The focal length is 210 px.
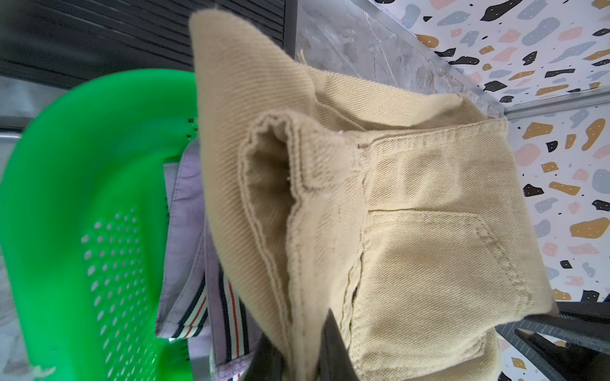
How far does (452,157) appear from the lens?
176 millimetres

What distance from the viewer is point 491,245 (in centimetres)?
16.6

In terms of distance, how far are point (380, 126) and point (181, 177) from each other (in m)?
0.15

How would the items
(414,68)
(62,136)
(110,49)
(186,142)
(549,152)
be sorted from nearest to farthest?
(62,136) → (110,49) → (186,142) → (414,68) → (549,152)

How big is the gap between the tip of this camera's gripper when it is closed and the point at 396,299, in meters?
0.10

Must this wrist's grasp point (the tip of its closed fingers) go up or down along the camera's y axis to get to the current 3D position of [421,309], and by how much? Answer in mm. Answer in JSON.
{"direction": "down", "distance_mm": 32}

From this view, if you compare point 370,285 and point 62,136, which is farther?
point 370,285

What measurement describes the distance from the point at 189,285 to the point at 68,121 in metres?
0.12

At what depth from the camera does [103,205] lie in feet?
0.37

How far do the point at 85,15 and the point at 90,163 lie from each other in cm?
7.1

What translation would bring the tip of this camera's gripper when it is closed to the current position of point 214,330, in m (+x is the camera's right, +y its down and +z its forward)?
(-0.067, 0.047, 0.069)

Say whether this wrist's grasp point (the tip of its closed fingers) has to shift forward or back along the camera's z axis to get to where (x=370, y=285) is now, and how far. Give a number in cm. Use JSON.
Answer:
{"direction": "forward", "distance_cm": 6.8}

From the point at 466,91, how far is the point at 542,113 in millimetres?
303

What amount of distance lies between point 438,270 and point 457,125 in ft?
0.36

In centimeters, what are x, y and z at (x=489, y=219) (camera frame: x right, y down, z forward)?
(14.9, 1.9, 16.9)

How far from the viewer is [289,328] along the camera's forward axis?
0.07 m

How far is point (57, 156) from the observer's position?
0.09 m

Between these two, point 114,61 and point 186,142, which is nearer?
point 114,61

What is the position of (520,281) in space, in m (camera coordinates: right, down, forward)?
(0.160, 0.060, 0.156)

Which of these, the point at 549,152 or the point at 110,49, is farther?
the point at 549,152

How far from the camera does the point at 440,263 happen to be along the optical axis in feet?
0.56

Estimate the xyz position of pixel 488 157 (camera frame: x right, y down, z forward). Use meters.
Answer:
(0.155, -0.029, 0.177)

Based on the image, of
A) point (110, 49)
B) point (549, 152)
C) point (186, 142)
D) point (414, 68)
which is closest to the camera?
point (110, 49)

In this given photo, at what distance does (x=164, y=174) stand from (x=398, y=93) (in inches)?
7.36

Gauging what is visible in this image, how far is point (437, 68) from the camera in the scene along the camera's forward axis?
37.4 cm

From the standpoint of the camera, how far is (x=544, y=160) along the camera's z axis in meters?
0.54

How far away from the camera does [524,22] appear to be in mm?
320
